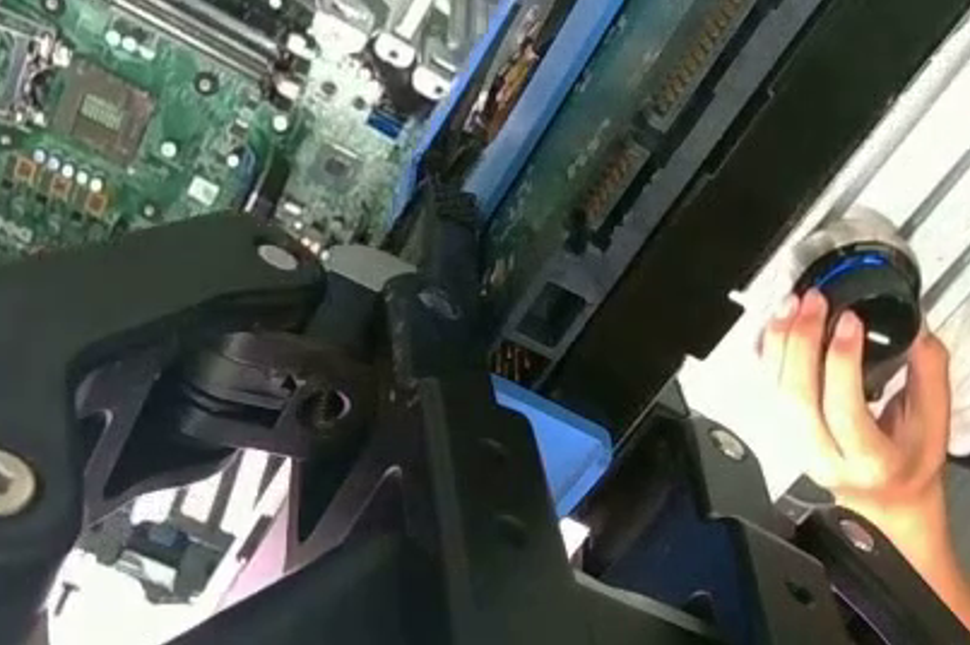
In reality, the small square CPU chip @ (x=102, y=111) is 4.0 centimetres wide.
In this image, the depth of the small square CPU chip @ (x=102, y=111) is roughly 45.3 centimetres.
